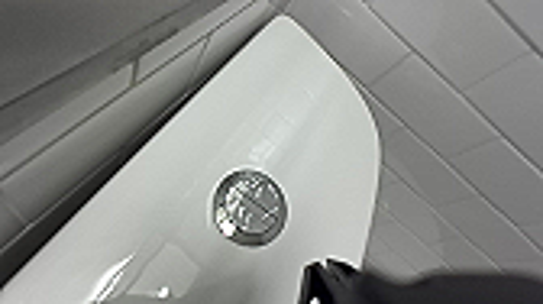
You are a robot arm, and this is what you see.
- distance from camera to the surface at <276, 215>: 0.23 m
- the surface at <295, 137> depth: 0.27 m
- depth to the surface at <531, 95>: 0.32 m
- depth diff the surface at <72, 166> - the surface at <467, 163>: -0.21 m
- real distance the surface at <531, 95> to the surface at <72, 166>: 0.45 m
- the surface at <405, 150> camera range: 0.44 m
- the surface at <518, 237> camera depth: 0.45 m
